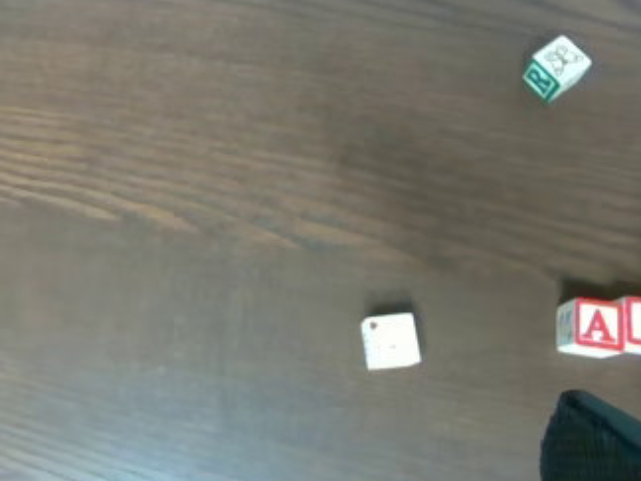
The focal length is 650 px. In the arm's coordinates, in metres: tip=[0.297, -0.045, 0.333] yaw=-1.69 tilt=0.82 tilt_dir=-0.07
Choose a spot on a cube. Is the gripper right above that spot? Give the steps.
Cube: at (560, 64)
Spot straight below the gripper: (269, 434)
Error right in the image ~ 0.210 m
Error up in the image ~ 0.247 m
Image right, in the arm's axes = (cos(yaw), sin(yaw)) = (cos(-1.69), sin(-1.69)) = (-0.119, -0.993)
Image up, in the arm's axes = (-sin(yaw), cos(yaw)) = (0.993, -0.119)
Move = error right * image right + error up * image up = 0.210 * (-0.119, -0.993) + 0.247 * (0.993, -0.119) = (0.220, -0.238) m
Goal = tip + move = (0.297, -0.045) + (0.220, -0.238) = (0.517, -0.283) m
Distance to move = sqrt(0.220**2 + (-0.238)**2) = 0.324 m
Lined up (within 0.02 m)? 0.324 >= 0.02, so no
